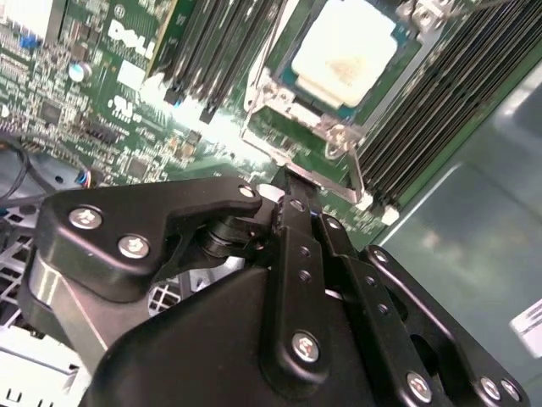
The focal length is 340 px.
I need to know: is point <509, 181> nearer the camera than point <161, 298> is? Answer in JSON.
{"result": true}
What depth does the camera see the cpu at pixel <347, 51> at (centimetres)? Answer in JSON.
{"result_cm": 17.3}
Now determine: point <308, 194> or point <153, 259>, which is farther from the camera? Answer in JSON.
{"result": "point <308, 194>"}
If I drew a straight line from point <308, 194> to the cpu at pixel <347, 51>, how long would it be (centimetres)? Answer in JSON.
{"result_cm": 8.0}
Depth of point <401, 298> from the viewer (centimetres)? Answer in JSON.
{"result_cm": 11.0}
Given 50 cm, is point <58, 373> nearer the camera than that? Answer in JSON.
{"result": true}
